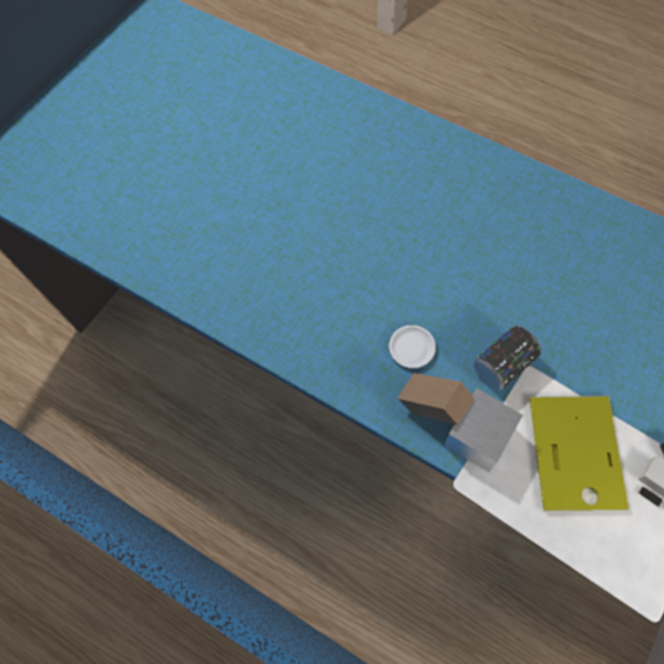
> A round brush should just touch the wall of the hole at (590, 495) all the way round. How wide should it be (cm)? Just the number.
2.9
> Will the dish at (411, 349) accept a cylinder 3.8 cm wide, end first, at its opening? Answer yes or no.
yes
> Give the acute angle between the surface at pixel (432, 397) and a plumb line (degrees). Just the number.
46
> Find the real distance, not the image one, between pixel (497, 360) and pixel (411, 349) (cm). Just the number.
17.2
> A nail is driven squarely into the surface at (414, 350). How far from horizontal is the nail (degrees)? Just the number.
90
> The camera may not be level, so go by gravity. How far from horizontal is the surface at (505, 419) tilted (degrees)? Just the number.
0
